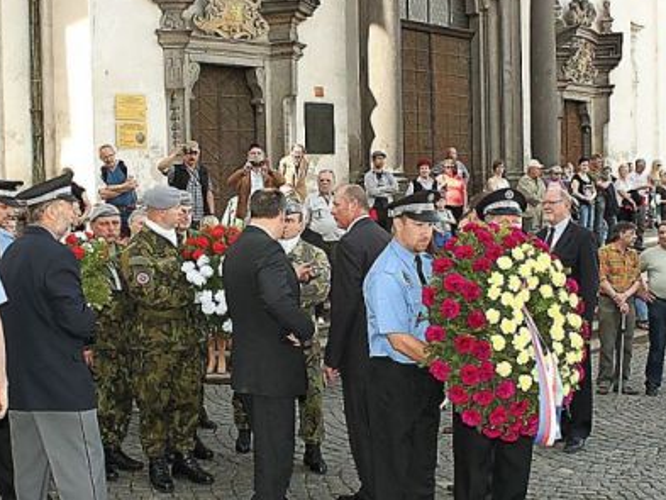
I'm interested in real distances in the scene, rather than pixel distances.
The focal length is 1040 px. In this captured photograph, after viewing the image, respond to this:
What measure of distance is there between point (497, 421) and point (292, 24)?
11.1 meters

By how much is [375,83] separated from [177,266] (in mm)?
10210

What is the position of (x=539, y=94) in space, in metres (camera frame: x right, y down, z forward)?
(4.07, -3.07, 20.51)

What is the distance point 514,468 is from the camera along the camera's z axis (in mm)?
5967

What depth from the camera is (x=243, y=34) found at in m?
15.4

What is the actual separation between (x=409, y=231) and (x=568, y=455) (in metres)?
3.35

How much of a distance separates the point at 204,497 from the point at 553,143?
15.0 metres

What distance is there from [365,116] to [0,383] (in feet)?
40.8

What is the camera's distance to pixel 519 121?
2063cm

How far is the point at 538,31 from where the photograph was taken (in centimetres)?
2052

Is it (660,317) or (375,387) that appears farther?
(660,317)

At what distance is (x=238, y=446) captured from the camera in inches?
321

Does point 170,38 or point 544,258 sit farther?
point 170,38

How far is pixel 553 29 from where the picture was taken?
20.6 meters

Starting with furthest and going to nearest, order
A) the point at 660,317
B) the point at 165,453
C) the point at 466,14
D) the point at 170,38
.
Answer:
the point at 466,14, the point at 170,38, the point at 660,317, the point at 165,453

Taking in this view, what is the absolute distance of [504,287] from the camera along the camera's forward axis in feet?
18.4

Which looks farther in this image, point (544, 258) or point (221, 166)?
point (221, 166)

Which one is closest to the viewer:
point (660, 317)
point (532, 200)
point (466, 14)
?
point (660, 317)

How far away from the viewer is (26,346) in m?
5.33

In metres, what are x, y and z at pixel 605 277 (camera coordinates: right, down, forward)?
(2.94, 0.29, 11.27)

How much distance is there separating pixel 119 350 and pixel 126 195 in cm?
602

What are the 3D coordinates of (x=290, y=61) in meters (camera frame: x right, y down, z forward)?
(-0.65, -2.88, 15.81)

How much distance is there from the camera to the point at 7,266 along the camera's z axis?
5406mm
